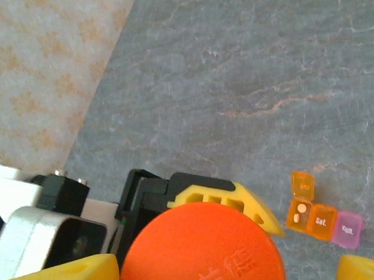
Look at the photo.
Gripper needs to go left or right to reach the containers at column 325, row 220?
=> Looks like right.
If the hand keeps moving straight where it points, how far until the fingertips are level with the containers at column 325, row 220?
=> Something like 20.3 cm.
